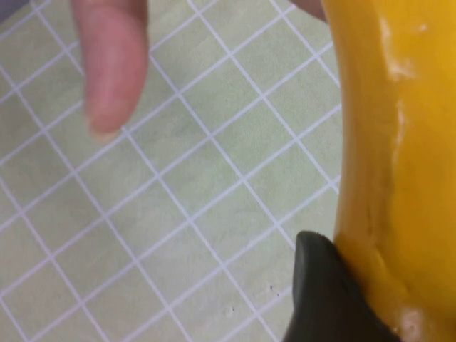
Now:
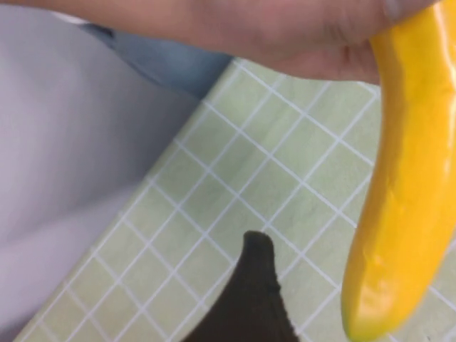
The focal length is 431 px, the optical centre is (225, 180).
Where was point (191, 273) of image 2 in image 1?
[18, 172]
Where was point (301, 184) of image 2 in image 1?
[176, 95]
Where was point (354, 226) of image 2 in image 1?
[223, 155]
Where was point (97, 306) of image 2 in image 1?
out of view
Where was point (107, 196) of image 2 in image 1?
out of view
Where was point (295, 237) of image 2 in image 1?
[155, 154]
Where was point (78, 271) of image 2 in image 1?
out of view
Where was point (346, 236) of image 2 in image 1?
[212, 165]
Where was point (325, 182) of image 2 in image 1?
[204, 99]
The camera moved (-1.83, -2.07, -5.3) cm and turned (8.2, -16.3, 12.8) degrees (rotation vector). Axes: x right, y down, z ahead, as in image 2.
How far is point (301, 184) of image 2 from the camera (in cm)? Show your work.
Same point in image 1: (176, 95)
Lens distortion: small
With the camera's turn undone = (176, 95) rotated by (-8.2, 16.3, -12.8) degrees = (288, 157)
Shift in y = 157 - 184 = -27 px
Pixels from centre = 157 - 180 = -23 px
Depth = (focal length * move down - pixels from centre * move ahead) / shift = (431 * (-2.07) - (-23) * (-5.3)) / (-27) = (-892.17 - 121.9) / (-27) = -1014.07 / (-27) = 37.6 cm
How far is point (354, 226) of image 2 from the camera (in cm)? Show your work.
Same point in image 1: (223, 155)
Lens distortion: small
With the camera's turn undone = (223, 155) rotated by (-8.2, 16.3, -12.8) degrees = (349, 204)
Shift in y = 204 - 226 = -22 px
Pixels from centre = 204 - 180 = 24 px
Depth = (focal length * move down - pixels from centre * move ahead) / shift = (431 * (-2.07) - 24 * (-5.3)) / (-22) = (-892.17 - (-127.2)) / (-22) = -764.97 / (-22) = 34.8 cm
